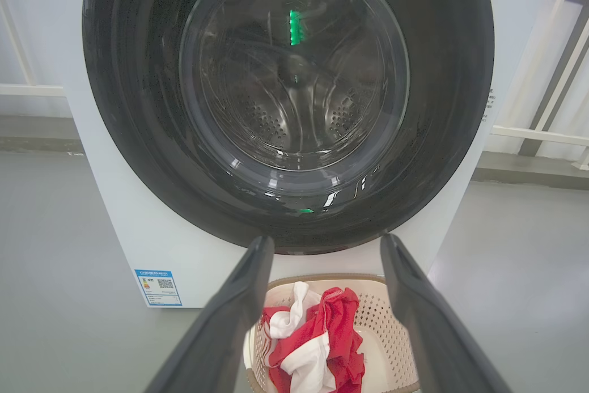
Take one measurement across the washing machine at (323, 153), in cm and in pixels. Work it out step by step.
Real span ≈ 57.9 cm
Edge pixels: (86, 153), (479, 153)
Apparent span = 479 − 86 = 393 px
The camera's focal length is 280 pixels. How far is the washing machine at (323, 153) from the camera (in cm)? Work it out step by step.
Depth = focal length × real span / apparent span = 280 × 57.9 / 393 = 41.3 cm
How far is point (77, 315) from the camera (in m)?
0.553
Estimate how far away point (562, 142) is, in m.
1.377
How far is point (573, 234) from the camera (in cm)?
98.3
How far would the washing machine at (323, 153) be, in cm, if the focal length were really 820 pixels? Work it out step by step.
Depth = focal length × real span / apparent span = 820 × 57.9 / 393 = 120.8 cm
